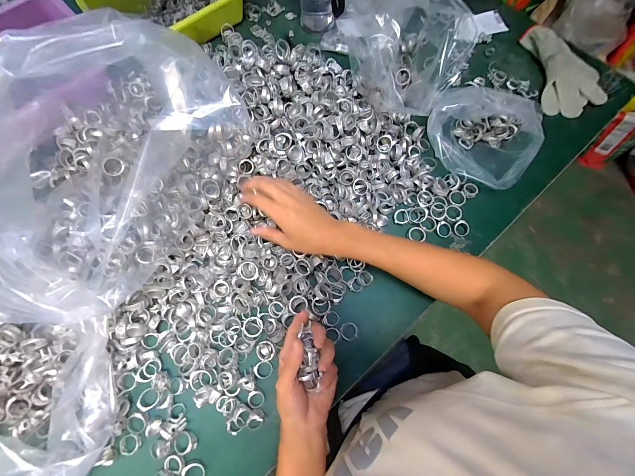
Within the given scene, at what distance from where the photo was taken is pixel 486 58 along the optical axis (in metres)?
0.550

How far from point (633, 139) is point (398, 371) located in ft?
5.294

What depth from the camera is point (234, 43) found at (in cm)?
49.1

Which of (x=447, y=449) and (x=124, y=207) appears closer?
(x=447, y=449)

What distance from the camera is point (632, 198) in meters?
1.369

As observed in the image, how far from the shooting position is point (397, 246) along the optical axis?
1.187 feet

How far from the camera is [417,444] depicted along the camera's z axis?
0.745 feet

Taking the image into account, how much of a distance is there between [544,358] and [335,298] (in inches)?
9.38

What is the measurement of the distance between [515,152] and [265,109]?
399mm

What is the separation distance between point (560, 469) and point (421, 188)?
35.9cm

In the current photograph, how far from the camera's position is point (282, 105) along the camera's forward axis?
0.430m

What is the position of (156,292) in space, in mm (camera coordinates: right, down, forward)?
(-221, 74, 390)

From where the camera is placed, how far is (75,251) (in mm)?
349

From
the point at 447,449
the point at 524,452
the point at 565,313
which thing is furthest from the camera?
the point at 565,313

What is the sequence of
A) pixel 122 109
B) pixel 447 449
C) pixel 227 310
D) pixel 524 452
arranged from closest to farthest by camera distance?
pixel 524 452
pixel 447 449
pixel 227 310
pixel 122 109

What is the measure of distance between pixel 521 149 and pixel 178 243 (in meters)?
0.532

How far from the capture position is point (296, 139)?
0.425 m

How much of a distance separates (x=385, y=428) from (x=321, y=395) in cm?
9.2

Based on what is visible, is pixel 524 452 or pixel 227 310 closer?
pixel 524 452

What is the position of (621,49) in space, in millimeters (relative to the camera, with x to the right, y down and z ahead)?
(1204, -747, 1131)

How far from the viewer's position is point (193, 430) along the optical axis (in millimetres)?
372

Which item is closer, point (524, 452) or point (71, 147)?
point (524, 452)

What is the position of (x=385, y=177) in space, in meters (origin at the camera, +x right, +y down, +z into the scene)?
(0.111, -0.099, 0.467)
